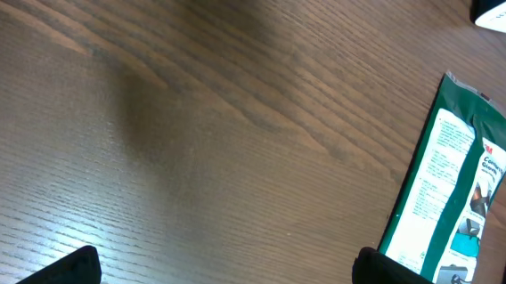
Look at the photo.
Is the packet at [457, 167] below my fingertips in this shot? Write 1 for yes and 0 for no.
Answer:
0
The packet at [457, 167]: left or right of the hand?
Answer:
Right!
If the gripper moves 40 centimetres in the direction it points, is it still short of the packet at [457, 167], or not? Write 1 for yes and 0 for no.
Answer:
0
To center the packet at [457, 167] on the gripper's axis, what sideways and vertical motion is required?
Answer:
25.5 centimetres to the right, then 7.4 centimetres down
